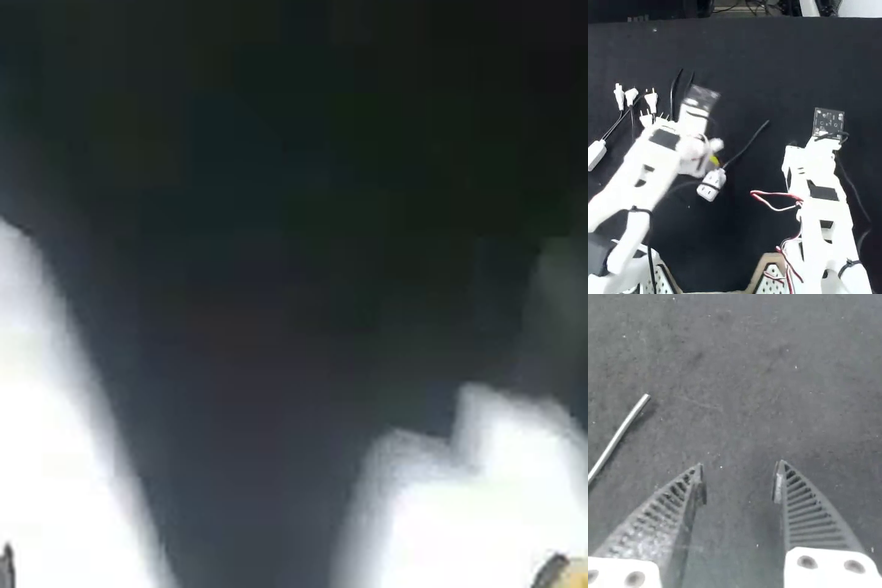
From where the picture was taken, the surface at (x=457, y=574) is about 165 mm away.
Along the camera's viewing axis, the surface at (x=247, y=142) is 157 mm out.
The distance separating the surface at (x=97, y=550) and the surface at (x=247, y=142) is roughly 51 mm.
The range from the camera to the surface at (x=313, y=253) is 159 mm.
The actual distance between the surface at (x=19, y=52) and the surface at (x=457, y=574) is close to 80 mm.
Measured in 3D, the distance from the surface at (x=355, y=487) to the surface at (x=313, y=253) is 28 mm.
The camera is separated from the surface at (x=1, y=394) by 156 mm.
The distance between the lens and the surface at (x=97, y=550) is 159 mm.
